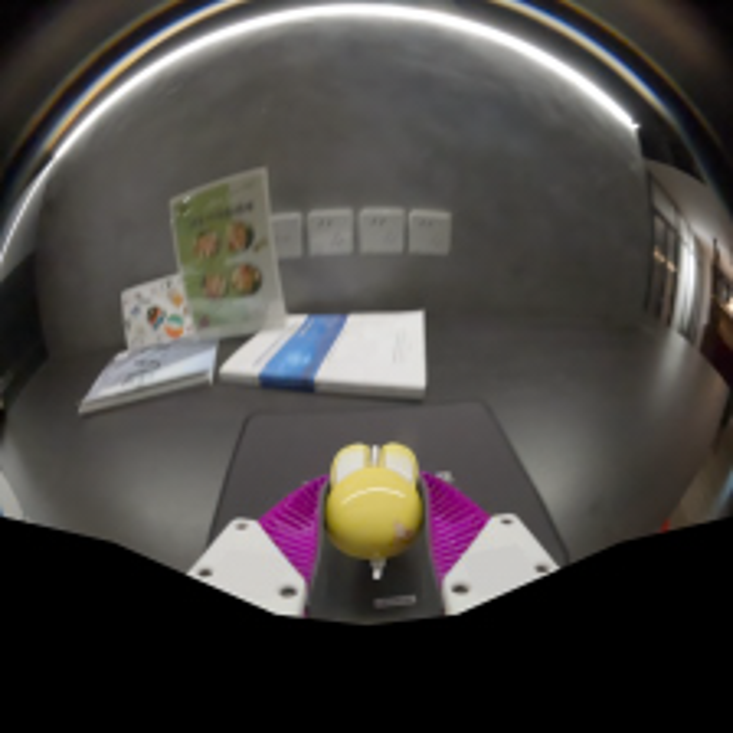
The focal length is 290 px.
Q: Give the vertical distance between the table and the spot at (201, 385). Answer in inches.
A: 0.0 inches.
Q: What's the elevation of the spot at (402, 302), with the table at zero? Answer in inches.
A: 1.4 inches.
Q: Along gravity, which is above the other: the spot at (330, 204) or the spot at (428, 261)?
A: The spot at (330, 204).
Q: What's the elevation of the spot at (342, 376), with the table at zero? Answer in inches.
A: 0.9 inches.
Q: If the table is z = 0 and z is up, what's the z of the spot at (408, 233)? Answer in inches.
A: 7.4 inches.
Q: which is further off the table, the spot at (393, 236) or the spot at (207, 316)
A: The spot at (393, 236).
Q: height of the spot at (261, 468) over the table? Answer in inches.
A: 0.0 inches.
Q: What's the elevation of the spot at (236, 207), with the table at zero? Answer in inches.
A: 10.2 inches.
